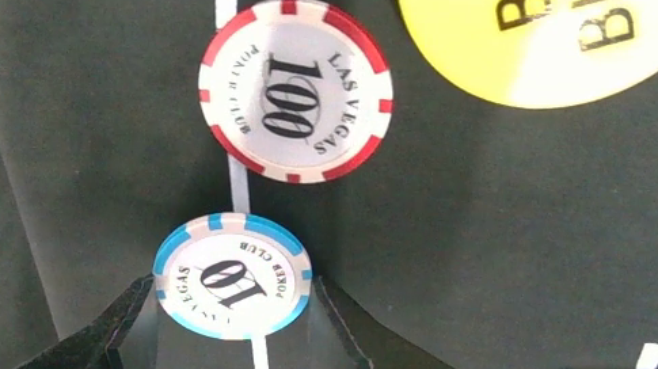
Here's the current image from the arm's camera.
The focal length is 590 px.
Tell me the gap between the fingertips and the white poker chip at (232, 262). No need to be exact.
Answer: ~1 cm.
